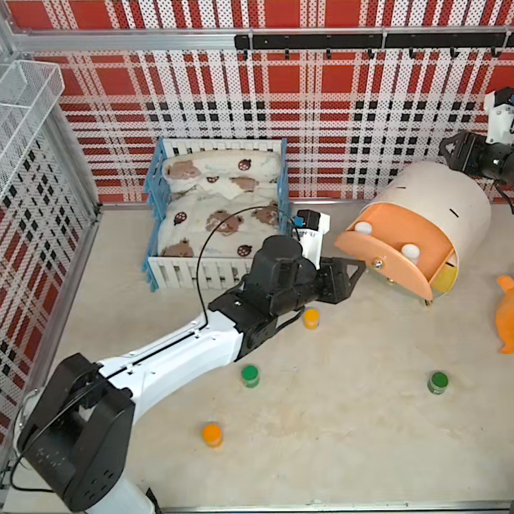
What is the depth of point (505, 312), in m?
0.975
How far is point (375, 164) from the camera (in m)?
1.215
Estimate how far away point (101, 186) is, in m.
1.270
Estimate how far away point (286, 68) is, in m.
0.992
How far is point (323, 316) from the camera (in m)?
1.023
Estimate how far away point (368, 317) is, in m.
1.026
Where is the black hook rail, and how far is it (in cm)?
(368, 41), 89.8 cm
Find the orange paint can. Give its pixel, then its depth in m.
(211, 435), 0.834 m
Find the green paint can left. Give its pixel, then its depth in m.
(250, 375), 0.901 m
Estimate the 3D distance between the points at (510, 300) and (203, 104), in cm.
79.9
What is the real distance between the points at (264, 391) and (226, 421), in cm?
9.1
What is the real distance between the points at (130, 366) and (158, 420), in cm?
45.5
